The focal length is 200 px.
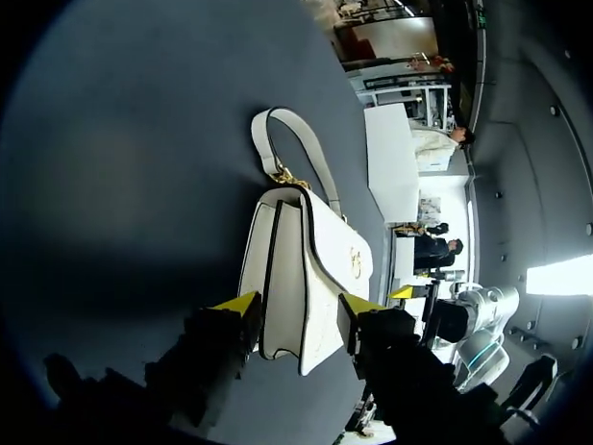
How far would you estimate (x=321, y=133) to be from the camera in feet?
0.97

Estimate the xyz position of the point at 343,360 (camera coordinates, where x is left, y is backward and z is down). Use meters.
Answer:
(-0.109, -0.385, 0.322)

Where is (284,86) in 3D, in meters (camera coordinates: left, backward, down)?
(0.016, -0.209, -0.167)

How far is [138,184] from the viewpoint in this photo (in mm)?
87

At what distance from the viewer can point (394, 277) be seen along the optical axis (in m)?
1.42

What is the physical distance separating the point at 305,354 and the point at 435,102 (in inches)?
155.86

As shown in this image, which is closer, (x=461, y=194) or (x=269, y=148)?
(x=269, y=148)

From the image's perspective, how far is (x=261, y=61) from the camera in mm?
172

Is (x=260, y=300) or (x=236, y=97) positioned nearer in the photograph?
(x=260, y=300)

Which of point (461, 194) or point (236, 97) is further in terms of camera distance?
point (461, 194)

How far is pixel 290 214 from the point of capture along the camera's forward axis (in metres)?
0.15

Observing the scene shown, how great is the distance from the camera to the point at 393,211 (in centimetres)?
66.2

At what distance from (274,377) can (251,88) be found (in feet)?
1.00

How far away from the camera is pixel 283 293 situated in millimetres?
131

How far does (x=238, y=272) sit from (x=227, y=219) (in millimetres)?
42

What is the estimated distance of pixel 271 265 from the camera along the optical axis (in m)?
0.14

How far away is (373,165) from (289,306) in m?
0.53
